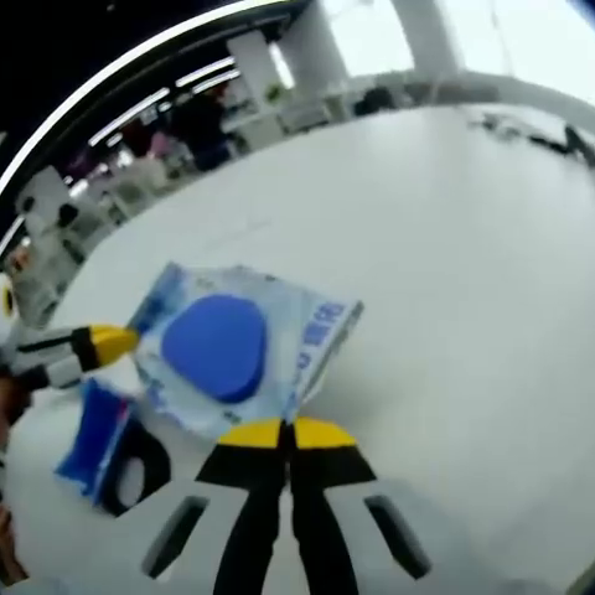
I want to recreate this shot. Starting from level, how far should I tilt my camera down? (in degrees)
approximately 43 deg
